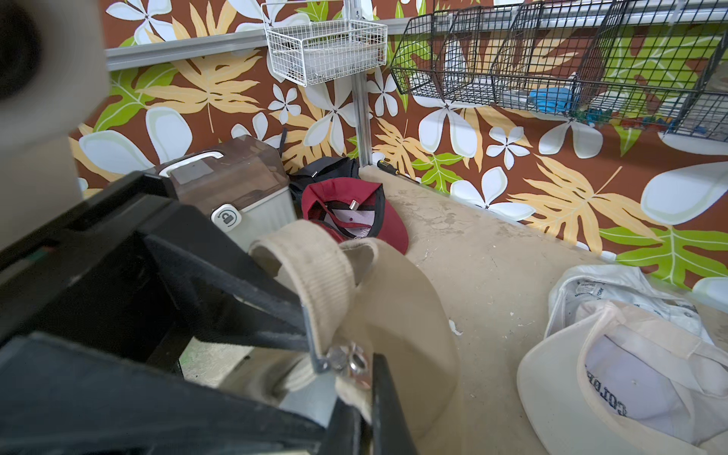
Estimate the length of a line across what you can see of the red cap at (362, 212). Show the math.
Real size ≈ 23.1 cm
Opposite edges: (301, 201), (401, 220)
Size in pixels = √((401 − 301)² + (220 − 201)²) = 102 px
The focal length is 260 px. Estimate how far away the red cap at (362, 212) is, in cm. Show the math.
Distance = focal length × real size / size in pixels = 260 × 23.1 / 102 = 58.9 cm
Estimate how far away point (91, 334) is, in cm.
7.7
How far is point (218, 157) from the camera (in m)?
0.563
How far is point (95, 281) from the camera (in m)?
0.074
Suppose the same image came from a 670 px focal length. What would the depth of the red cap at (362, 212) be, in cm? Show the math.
Distance = focal length × real size / size in pixels = 670 × 23.1 / 102 = 151.7 cm
